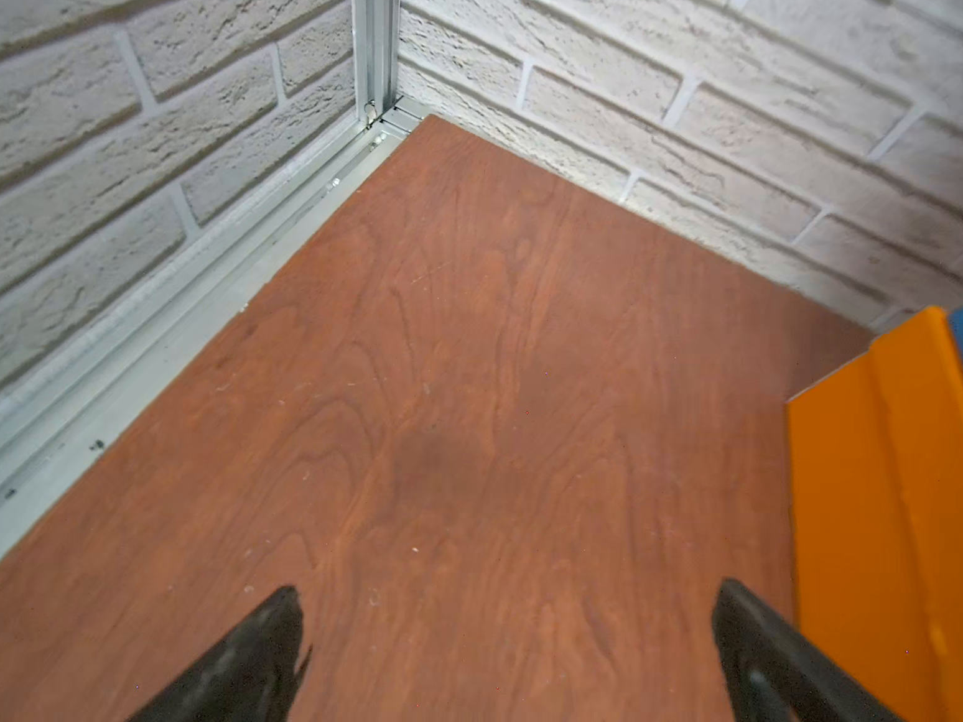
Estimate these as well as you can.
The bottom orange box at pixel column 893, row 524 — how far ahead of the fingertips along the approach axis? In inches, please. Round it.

4

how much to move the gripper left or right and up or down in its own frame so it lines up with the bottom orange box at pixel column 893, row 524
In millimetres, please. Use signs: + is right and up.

209, -91

